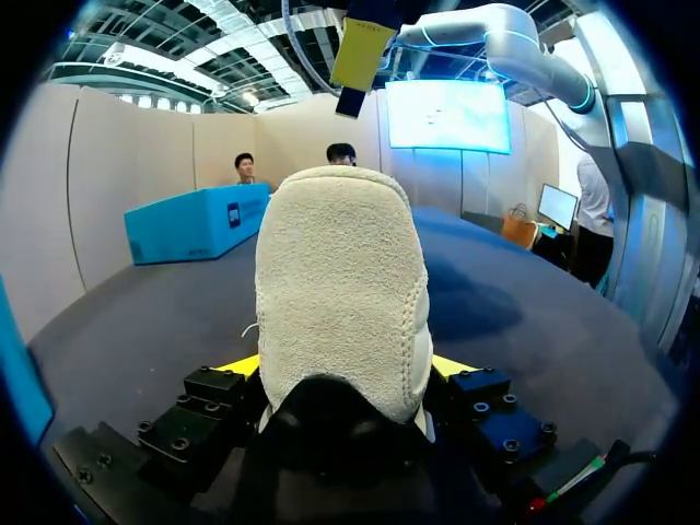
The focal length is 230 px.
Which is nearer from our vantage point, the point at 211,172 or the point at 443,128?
the point at 443,128

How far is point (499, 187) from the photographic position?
1859 millimetres

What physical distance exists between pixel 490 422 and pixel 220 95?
5.49 metres

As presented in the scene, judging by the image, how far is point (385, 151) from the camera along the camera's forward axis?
80.85 inches

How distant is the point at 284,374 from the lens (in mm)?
78

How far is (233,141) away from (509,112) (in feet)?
10.08

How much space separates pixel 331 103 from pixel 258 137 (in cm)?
96.7

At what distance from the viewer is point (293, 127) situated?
2184 millimetres

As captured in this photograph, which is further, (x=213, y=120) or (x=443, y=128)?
(x=213, y=120)

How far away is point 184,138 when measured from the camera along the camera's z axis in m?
1.64

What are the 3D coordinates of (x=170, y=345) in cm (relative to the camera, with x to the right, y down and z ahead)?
(-16.9, 7.4, 16.3)

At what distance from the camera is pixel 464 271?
0.991ft

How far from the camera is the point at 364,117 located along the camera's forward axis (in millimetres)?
1988

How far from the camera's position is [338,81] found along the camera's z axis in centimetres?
8.7

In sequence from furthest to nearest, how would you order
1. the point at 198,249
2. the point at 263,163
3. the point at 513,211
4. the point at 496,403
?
the point at 263,163 > the point at 513,211 > the point at 198,249 > the point at 496,403

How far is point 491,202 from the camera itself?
1923 millimetres

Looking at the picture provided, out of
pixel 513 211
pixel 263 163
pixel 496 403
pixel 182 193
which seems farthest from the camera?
pixel 263 163

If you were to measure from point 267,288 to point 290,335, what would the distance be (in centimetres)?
2.0

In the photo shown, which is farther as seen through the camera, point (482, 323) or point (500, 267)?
point (500, 267)

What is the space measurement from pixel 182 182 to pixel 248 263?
7.420ft

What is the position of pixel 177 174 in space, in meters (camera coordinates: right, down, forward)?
(-1.712, -0.936, 1.718)

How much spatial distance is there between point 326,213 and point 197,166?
2646mm

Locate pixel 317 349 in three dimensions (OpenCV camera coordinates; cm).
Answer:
(-1.1, 2.9, 7.9)
